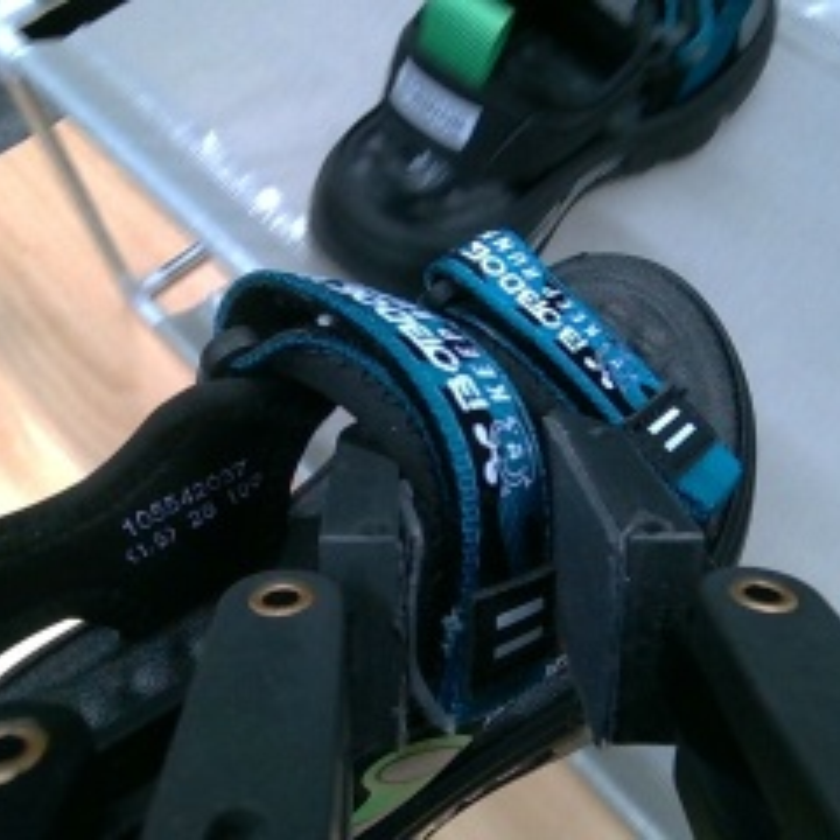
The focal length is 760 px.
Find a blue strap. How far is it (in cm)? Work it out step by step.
Position in the image: (491, 281)
Edges: (457, 250), (720, 502)
Span in the image = √((720 − 457)² + (502 − 250)²) = 364 px
Physical span ≈ 6.2 cm
Distance from the camera = focal length × physical span / span in the image = 760 × 6.2 / 364 = 12.9 cm
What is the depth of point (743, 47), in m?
0.262
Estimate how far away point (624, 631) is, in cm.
7.3
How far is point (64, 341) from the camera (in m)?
0.456
